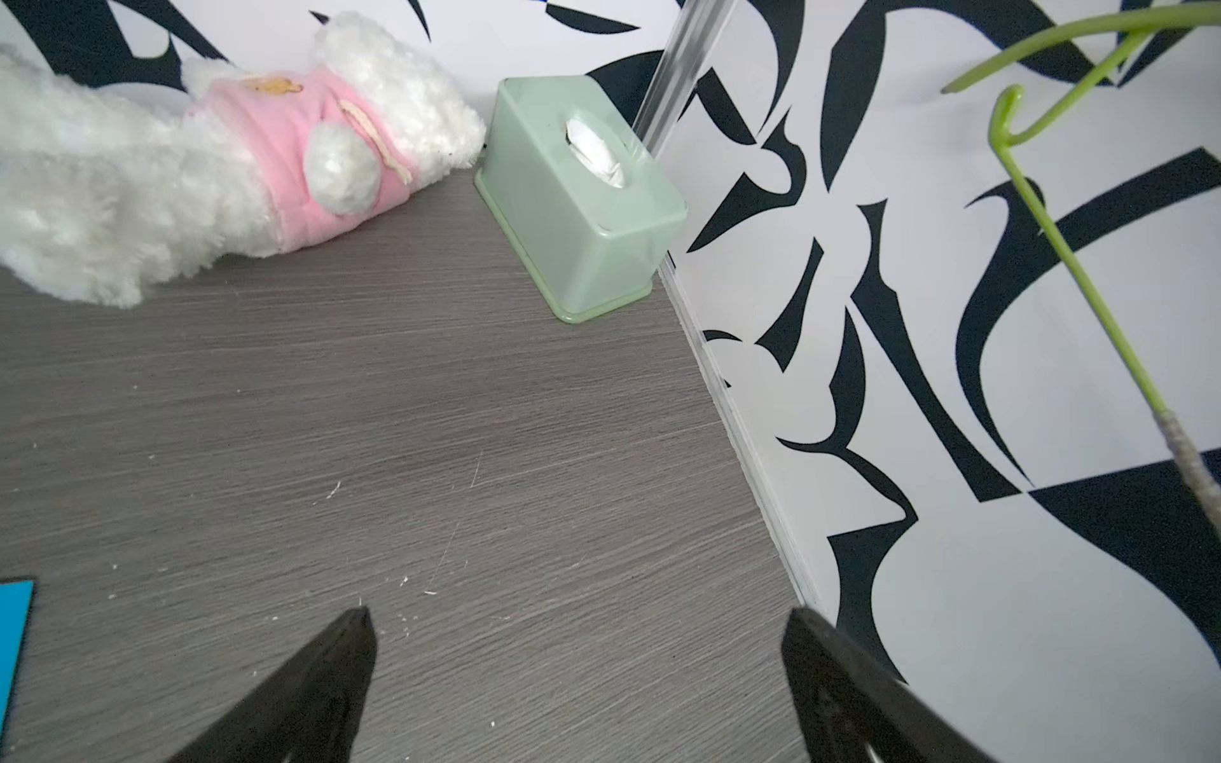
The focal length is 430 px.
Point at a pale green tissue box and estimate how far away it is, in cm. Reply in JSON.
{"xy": [587, 231], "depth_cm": 33.7}
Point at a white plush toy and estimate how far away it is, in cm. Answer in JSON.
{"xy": [137, 192], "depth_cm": 20.9}
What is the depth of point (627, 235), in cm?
34.2
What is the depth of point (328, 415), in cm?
29.5
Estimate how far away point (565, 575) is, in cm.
30.0
